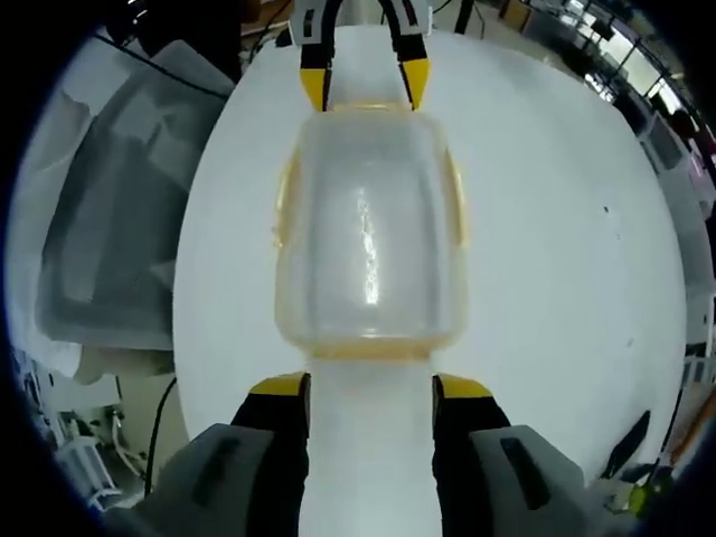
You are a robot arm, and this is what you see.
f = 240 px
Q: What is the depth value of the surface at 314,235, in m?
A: Close to 0.205 m.
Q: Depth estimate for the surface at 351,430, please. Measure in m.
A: Approximately 0.170 m.
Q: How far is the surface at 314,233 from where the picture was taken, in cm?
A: I'd say 20.5 cm.
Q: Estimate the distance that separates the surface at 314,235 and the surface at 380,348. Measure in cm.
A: Roughly 11.2 cm.
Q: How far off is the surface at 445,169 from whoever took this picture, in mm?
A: Roughly 217 mm from the viewpoint.
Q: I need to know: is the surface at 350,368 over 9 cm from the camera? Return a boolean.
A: true
